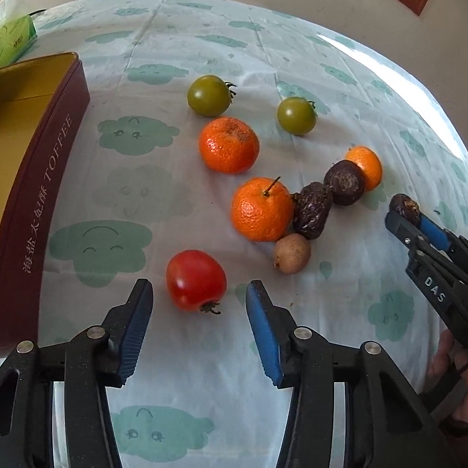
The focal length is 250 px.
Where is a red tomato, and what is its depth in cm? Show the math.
Pixel: (196, 279)
Opposite edges: (166, 280), (226, 280)
Size in pixels = 226 − 166 = 60 px
Physical size ≈ 3.1 cm
Distance = focal length × physical size / size in pixels = 250 × 3.1 / 60 = 12.9 cm
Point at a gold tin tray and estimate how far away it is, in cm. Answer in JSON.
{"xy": [20, 148], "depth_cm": 17.0}
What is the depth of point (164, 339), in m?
0.130
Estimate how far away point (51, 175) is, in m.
0.145
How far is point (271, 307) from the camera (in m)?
0.092
